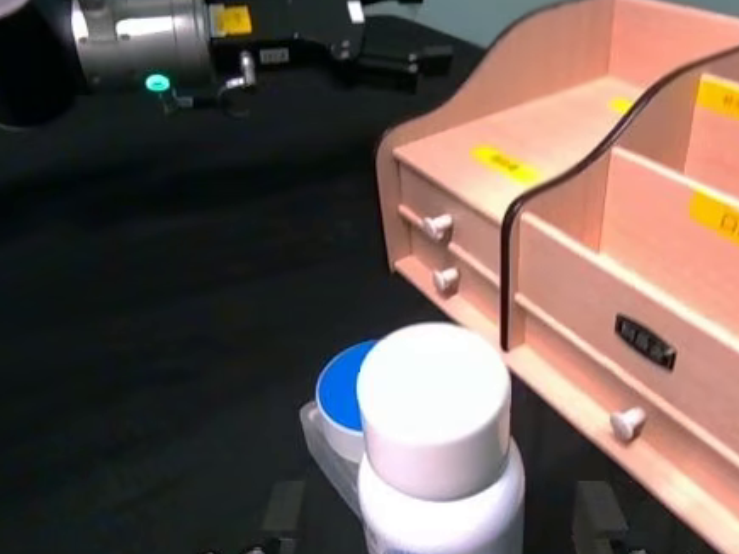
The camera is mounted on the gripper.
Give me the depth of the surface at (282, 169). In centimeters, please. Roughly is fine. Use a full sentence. The camera is separated from the surface at (282, 169) by 57 cm.
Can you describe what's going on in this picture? A white bottle stands in the foreground on a black surface, with a blue-topped container just behind it. A light wooden desk organizer with drawers and yellow labels sits on the right. Part of a robot arm reaches in at the upper left.
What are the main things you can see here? White bottle, blue-topped container, wooden organizer, robot arm
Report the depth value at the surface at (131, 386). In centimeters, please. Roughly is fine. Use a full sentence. The estimated depth of the surface at (131, 386) from the camera is 37 cm.
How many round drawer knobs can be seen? Three
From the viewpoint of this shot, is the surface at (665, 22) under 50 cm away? yes
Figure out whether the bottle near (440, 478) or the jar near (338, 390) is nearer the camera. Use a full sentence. Comparing the jar near (338, 390) with the bottle near (440, 478), the nearer to the camera is the bottle.
